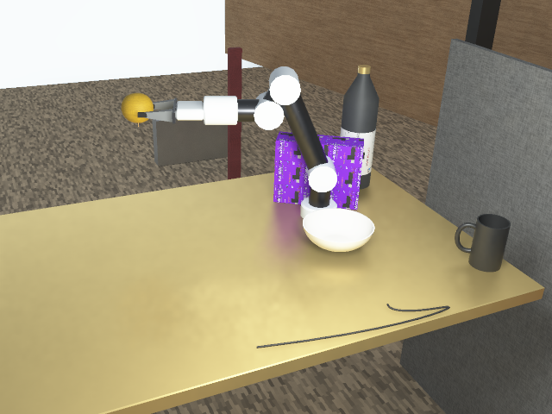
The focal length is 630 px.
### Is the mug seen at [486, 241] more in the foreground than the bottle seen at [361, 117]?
Yes.

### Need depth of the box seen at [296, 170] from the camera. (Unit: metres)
1.52 m.

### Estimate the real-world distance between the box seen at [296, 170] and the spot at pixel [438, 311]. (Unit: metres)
0.51 m.

